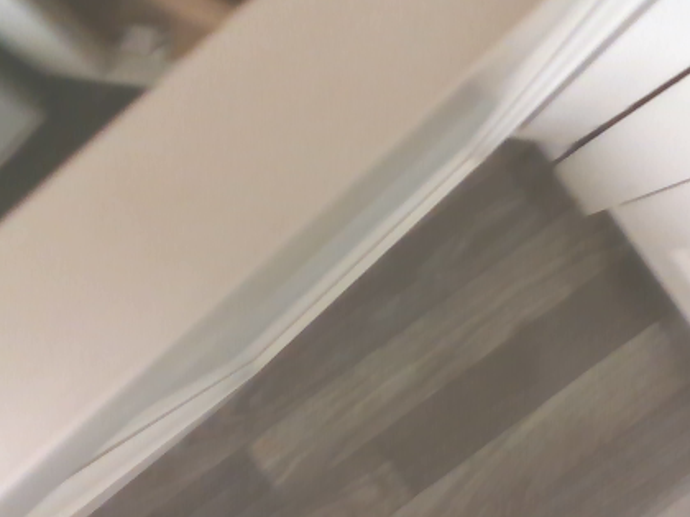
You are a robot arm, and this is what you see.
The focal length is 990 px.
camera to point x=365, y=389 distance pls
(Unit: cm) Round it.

Roughly 91 centimetres.

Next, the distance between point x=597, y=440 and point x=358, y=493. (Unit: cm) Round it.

About 22 centimetres, straight-line.

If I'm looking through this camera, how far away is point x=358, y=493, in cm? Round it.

That's 91 centimetres.

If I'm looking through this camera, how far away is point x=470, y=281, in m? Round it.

It's roughly 0.90 metres from the lens.

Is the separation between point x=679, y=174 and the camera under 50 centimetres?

no

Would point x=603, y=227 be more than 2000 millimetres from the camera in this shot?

no

